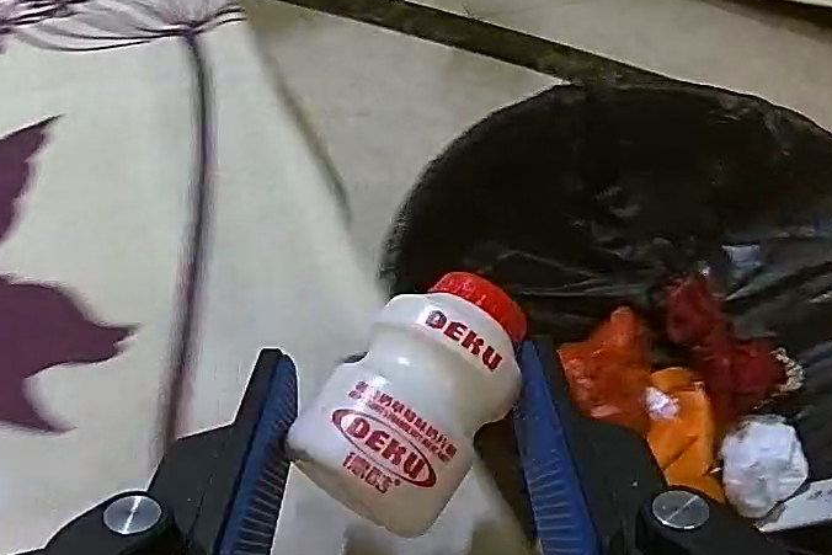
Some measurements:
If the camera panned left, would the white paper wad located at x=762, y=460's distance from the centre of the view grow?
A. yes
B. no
A
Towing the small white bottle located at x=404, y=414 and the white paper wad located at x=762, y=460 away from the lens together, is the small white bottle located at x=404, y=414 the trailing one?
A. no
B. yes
B
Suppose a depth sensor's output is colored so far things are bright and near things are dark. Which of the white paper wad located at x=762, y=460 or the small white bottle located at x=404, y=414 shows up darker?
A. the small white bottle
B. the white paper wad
A
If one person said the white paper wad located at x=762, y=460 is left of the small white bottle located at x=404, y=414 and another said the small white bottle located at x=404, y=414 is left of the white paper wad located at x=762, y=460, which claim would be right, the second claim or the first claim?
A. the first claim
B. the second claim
B
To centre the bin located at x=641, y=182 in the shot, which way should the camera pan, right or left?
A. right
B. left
A
